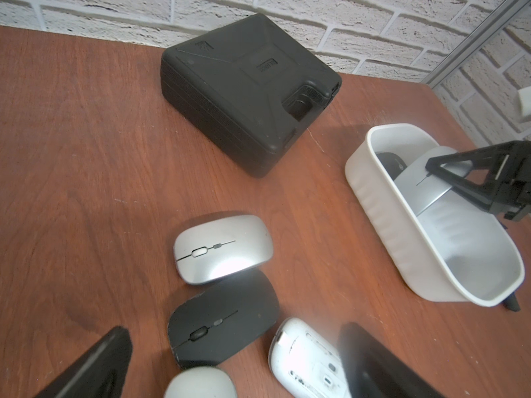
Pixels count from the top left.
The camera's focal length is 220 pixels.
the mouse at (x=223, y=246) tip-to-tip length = 10.7 cm
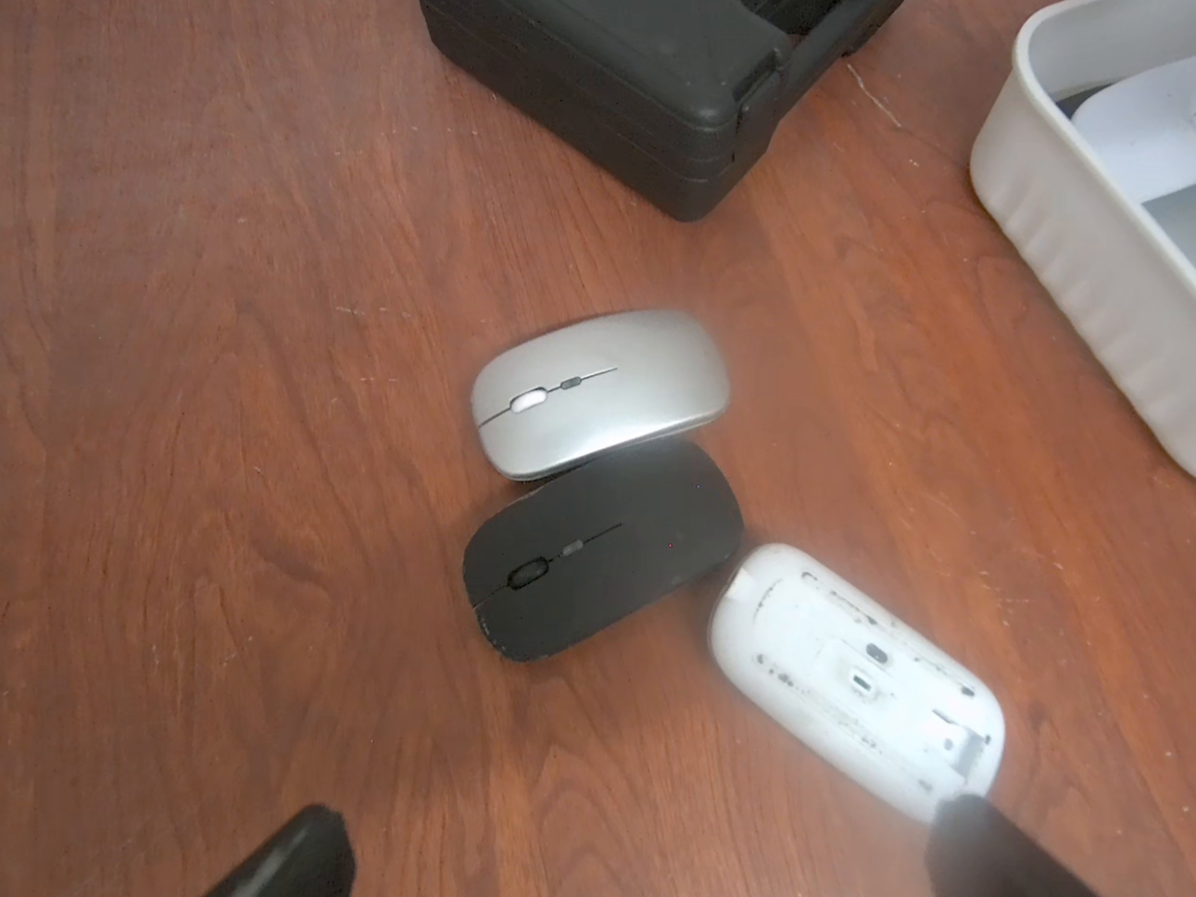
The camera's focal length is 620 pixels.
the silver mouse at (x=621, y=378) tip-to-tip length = 10.7 cm
